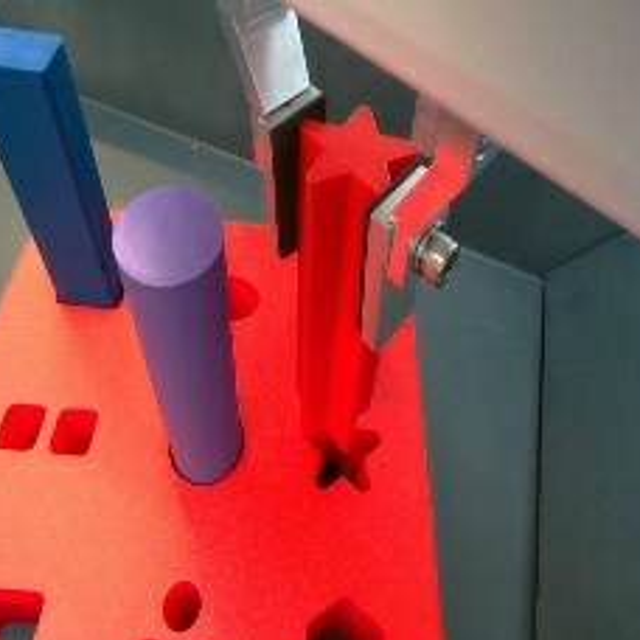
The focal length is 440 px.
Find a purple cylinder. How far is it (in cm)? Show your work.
Position in the image: (169, 240)
Edge pixels: (141, 338), (228, 331)
Span in the image = sqrt((228 - 141)**2 + (338 - 331)**2) = 87 px
True span ~ 2.7 cm
Depth = focal length * true span / span in the image = 440 * 2.7 / 87 = 13.7 cm
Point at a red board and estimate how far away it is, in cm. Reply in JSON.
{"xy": [136, 576], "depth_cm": 18.0}
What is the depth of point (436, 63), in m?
0.068
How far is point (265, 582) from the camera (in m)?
0.184
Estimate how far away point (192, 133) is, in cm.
39.0
